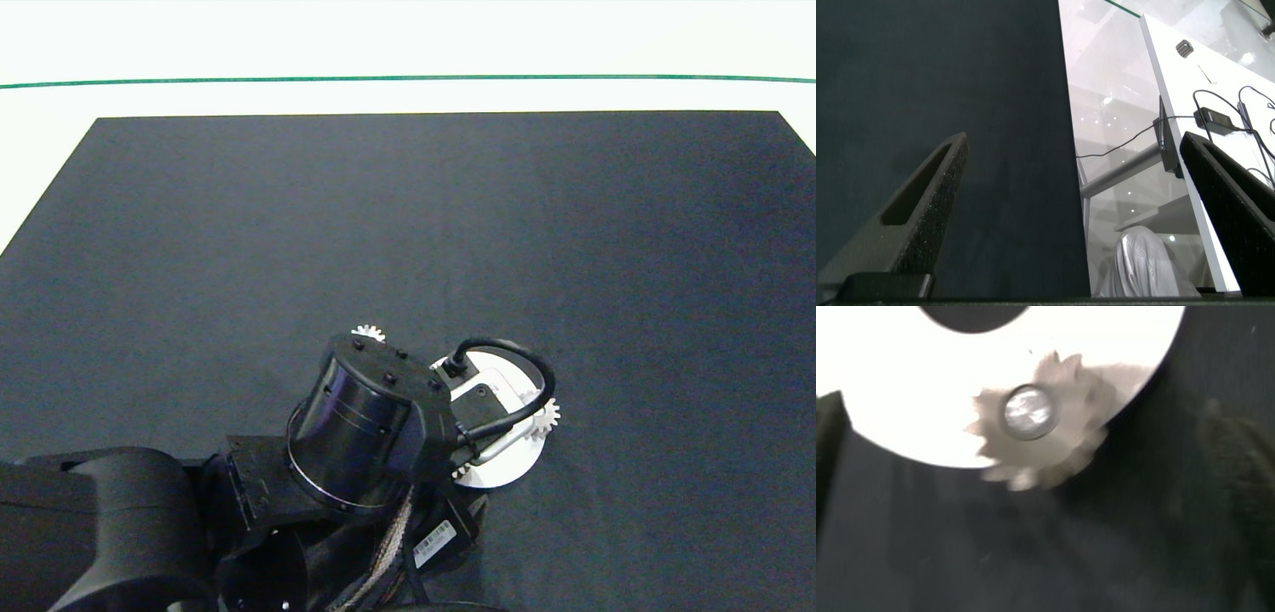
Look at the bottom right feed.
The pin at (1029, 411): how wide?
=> 1.5 centimetres
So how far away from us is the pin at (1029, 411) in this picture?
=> 13.5 centimetres
